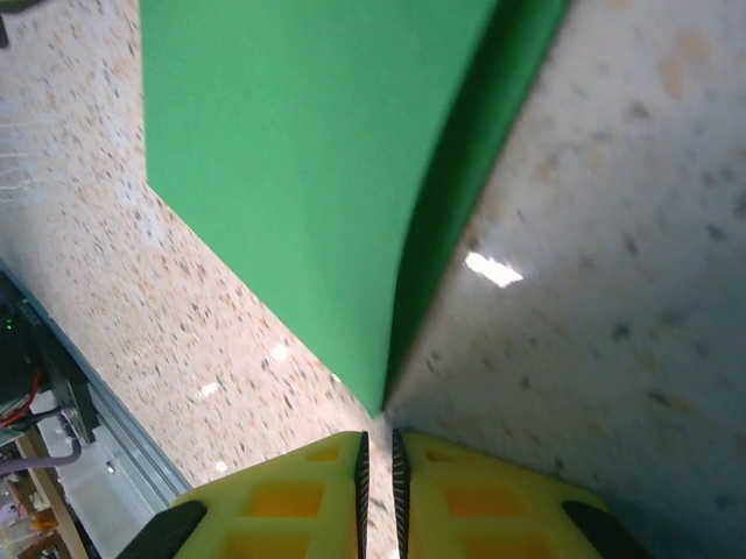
left or right to line up w/ the green paper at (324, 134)?
Left.
How far ahead of your fingertips is the green paper, counting only the way the gripper faces?
Approx. 1.3cm.
